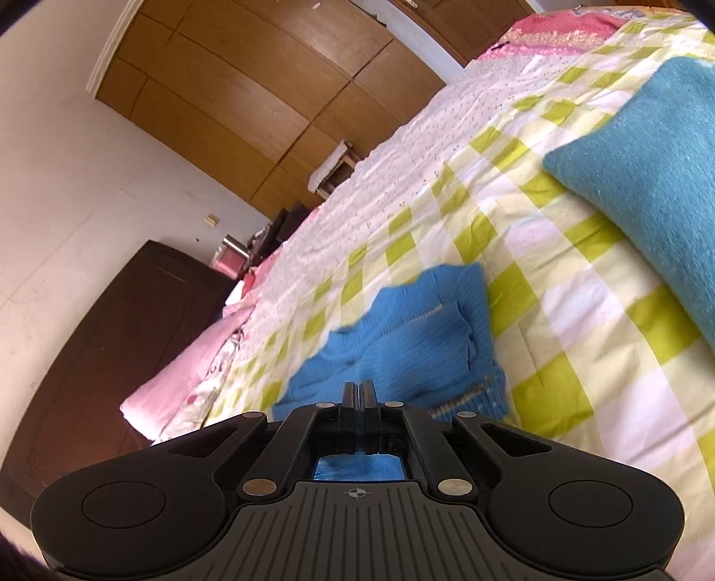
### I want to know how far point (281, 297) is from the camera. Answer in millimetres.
I'd say 1010 millimetres.

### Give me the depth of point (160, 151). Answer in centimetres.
Roughly 206.0 centimetres.

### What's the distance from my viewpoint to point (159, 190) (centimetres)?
188.0 centimetres.

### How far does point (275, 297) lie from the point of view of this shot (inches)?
That's 42.5 inches.

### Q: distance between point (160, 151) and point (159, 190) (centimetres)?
My estimate is 49.5 centimetres.

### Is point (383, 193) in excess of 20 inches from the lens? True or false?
True.

